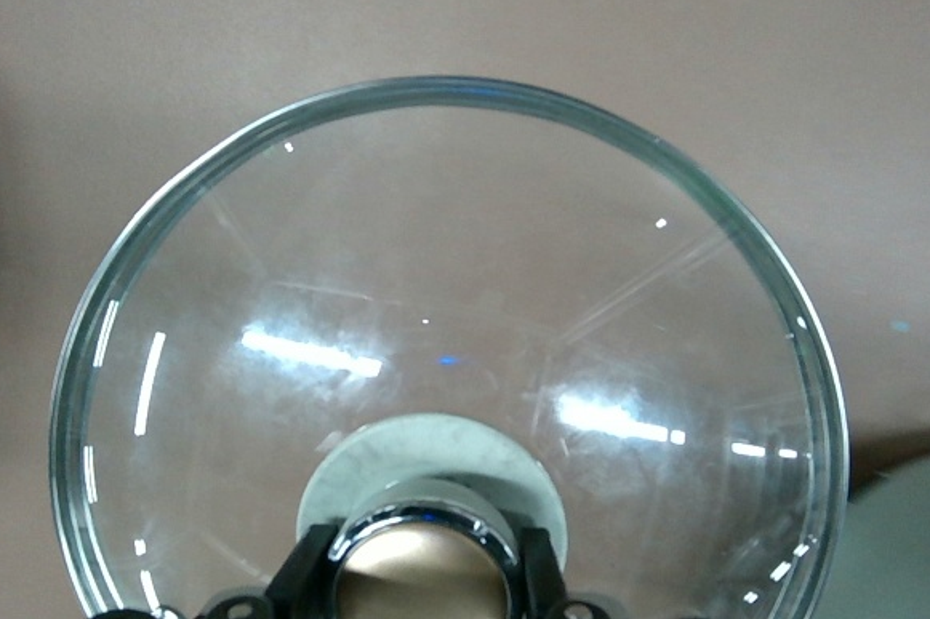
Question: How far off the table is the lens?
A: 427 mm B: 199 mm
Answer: A: 427 mm

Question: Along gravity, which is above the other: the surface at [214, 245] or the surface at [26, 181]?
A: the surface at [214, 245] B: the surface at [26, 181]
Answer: A: the surface at [214, 245]

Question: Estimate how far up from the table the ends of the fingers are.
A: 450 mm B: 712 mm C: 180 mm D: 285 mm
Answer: D: 285 mm

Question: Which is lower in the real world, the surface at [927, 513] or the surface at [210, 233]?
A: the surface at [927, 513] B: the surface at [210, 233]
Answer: A: the surface at [927, 513]

